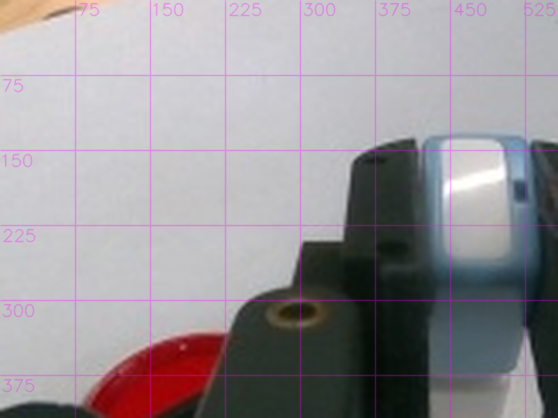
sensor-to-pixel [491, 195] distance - 4 inches
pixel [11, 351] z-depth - 10 inches
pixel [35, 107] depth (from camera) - 15 inches
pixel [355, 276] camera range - 3 inches
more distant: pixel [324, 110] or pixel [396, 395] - pixel [324, 110]
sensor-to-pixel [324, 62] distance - 17 inches
